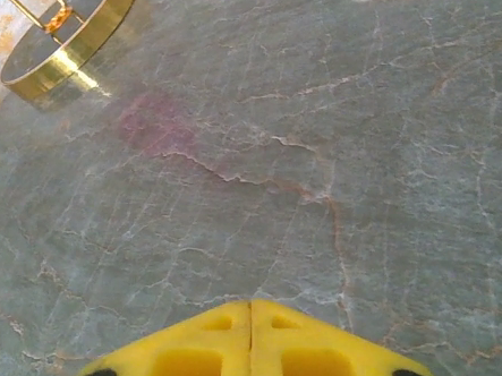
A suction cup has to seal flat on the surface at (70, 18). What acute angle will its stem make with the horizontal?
85°.
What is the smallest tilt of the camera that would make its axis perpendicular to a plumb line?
42°.
